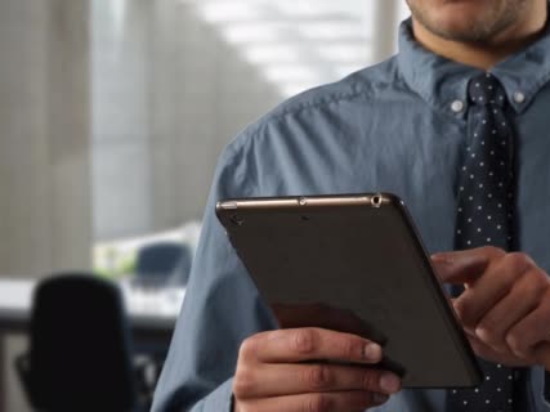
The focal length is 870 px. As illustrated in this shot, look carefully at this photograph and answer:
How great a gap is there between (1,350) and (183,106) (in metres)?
3.76

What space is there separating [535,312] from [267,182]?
0.40 m

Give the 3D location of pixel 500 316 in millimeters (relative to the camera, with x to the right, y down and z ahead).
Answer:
(171, 84, 673)

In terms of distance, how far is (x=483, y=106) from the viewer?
939 mm

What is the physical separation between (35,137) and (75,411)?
2.50 metres

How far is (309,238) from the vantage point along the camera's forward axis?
0.68 meters

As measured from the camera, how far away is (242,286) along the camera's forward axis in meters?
0.96

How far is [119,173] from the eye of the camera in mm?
6716

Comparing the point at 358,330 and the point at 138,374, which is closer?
the point at 358,330

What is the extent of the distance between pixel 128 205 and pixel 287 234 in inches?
246

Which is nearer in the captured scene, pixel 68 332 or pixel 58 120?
pixel 68 332

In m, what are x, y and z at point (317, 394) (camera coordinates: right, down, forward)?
(0.03, 0.15, 0.71)

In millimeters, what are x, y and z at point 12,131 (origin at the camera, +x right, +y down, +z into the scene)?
(-1505, -424, 4943)

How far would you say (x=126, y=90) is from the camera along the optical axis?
6.50 metres

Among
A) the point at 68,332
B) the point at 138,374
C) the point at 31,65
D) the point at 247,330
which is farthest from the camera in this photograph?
the point at 31,65

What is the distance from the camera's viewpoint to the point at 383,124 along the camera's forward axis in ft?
3.24

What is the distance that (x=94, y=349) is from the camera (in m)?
2.90

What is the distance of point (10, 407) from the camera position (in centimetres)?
471

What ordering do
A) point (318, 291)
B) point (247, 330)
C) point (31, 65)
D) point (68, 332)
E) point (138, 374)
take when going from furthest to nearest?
point (31, 65), point (138, 374), point (68, 332), point (247, 330), point (318, 291)

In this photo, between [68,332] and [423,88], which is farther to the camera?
[68,332]

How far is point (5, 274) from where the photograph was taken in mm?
5092

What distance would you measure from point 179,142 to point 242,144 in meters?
6.35

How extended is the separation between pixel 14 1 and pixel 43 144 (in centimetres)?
84
